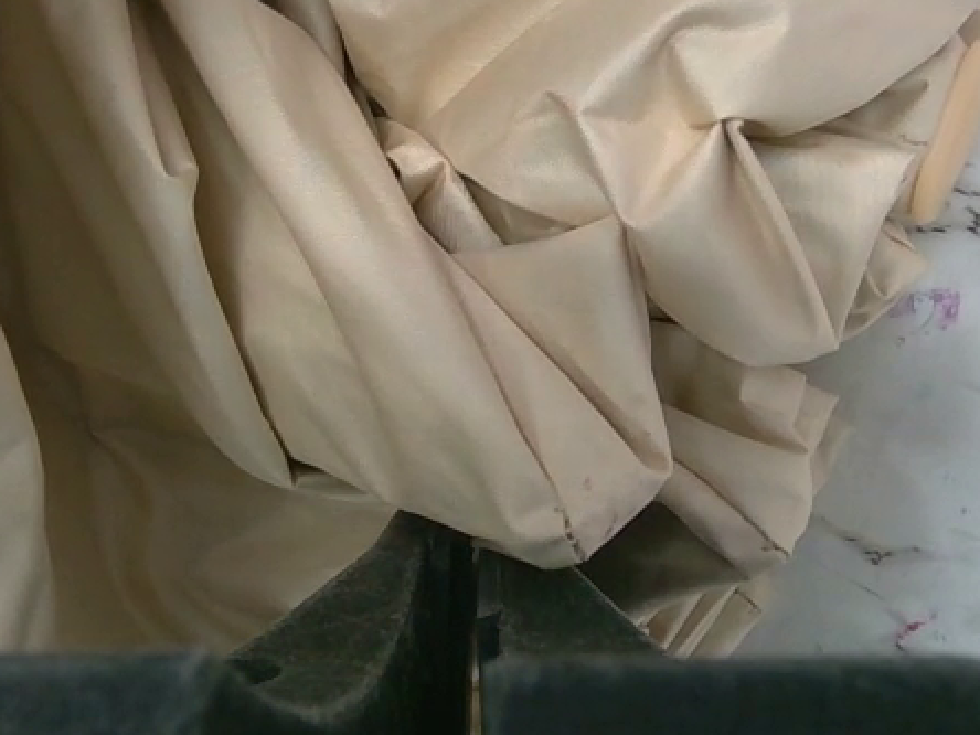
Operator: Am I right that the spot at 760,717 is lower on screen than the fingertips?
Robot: yes
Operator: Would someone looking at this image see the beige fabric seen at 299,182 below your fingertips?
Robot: no
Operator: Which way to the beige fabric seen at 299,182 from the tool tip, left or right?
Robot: left
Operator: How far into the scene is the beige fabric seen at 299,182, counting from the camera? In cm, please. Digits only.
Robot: 10.1
